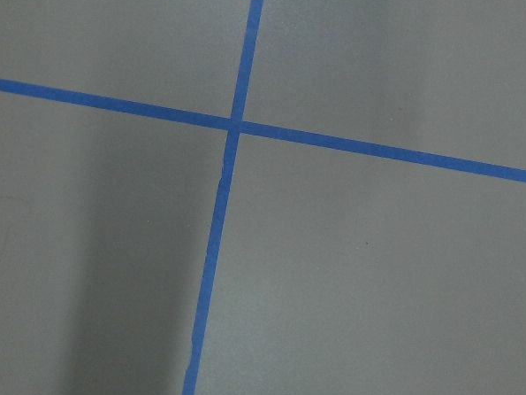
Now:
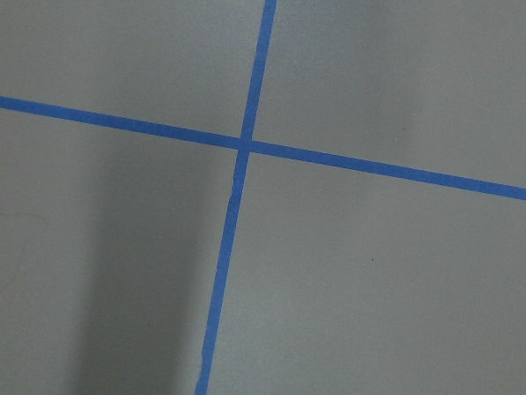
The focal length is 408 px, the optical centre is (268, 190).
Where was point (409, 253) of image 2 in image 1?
[405, 237]
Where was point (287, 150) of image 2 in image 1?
[279, 130]
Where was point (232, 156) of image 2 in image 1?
[222, 137]
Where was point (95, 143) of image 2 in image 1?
[80, 123]
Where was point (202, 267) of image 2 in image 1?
[192, 252]
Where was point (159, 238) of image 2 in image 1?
[147, 222]
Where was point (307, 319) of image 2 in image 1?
[299, 304]
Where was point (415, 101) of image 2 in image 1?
[411, 80]
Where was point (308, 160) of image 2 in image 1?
[301, 141]
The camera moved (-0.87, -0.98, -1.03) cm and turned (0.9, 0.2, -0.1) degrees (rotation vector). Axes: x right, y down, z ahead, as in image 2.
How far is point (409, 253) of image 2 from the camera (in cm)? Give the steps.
Match in image 1: (405, 237)
Lens distortion: small
Corrected for the turn = (405, 237) rotated by (-0.9, -0.2, 0.1) degrees = (404, 244)
Disparity in y = 244 − 253 = -9 px, too small to triangulate
Depth by eye ≈ 35.5 cm
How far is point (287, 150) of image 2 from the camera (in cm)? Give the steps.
Match in image 1: (279, 130)
Lens distortion: small
Corrected for the turn = (279, 130) rotated by (-0.9, -0.2, 0.1) degrees = (278, 137)
Disparity in y = 137 − 150 = -13 px
Pixels from centre = 137 − 190 = -53 px
Depth = (focal length × move down − pixels from centre × move ahead) ÷ disparity = (408 × (-0.98) − (-53) × (-1.03)) ÷ (-13) = (-399.84 − 54.59) ÷ (-13) = -454.43 ÷ (-13) = 35.0 cm
